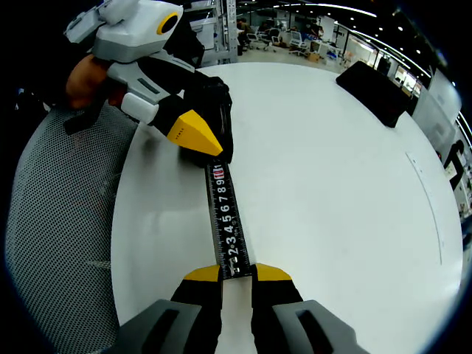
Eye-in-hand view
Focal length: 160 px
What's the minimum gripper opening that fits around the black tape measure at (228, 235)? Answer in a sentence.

The estimated width of the black tape measure at (228, 235) is 2.2 cm.

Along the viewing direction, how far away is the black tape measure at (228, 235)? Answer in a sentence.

The depth of the black tape measure at (228, 235) is 11.5 cm.

